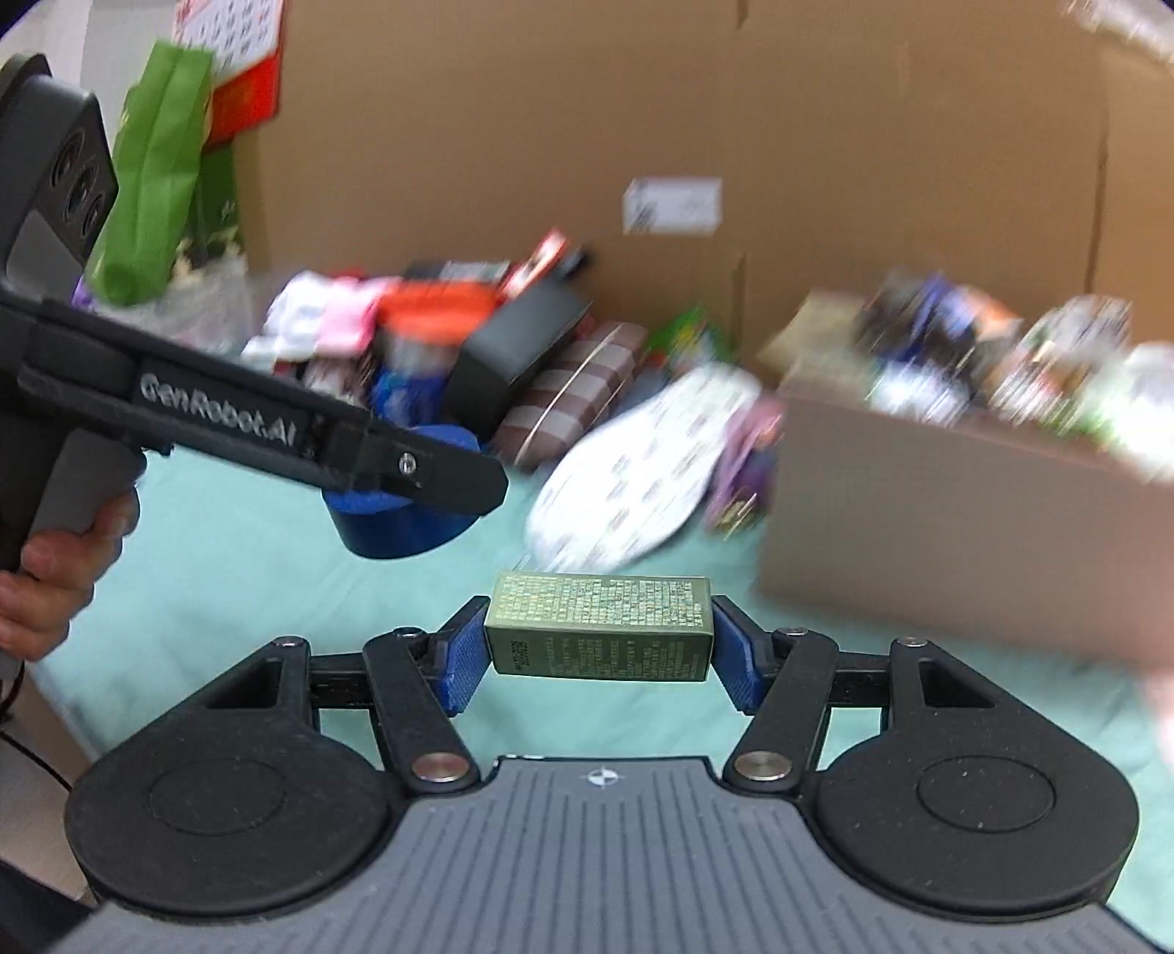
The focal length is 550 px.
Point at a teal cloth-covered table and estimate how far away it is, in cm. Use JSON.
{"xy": [243, 566], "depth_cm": 28.1}
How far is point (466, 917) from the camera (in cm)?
3.5
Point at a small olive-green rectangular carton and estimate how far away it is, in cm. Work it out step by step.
Position in the image: (600, 628)
Edge pixels: (485, 623), (713, 631)
Apparent span = sqrt((713 - 485)**2 + (631 - 623)**2) = 228 px
Actual span ~ 5.1 cm
Depth = focal length * actual span / apparent span = 550 * 5.1 / 228 = 12.3 cm
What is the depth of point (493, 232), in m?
0.492
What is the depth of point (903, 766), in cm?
5.1
